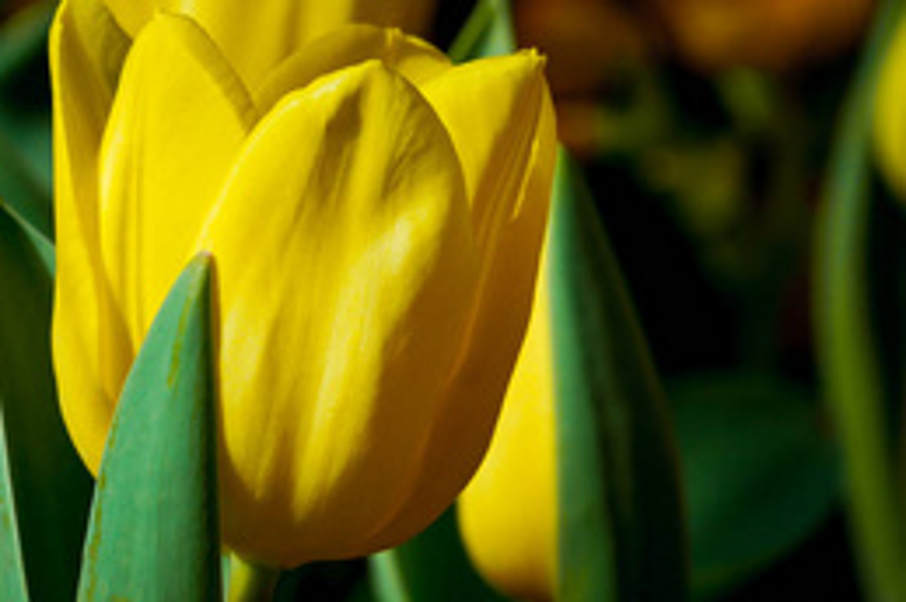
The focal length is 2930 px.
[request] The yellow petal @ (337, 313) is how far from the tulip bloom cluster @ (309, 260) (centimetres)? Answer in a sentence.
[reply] The vector from the tulip bloom cluster @ (309, 260) to the yellow petal @ (337, 313) has a length of 0.6 centimetres.
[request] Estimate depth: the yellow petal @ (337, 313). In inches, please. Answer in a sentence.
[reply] Relative to the camera, the yellow petal @ (337, 313) sits at a depth of 11.9 inches.
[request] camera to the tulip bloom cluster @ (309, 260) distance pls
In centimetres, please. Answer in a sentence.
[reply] From where the picture was taken, the tulip bloom cluster @ (309, 260) is about 30.1 centimetres away.
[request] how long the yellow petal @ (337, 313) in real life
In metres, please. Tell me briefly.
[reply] At its longest, the yellow petal @ (337, 313) measures roughly 0.052 metres.
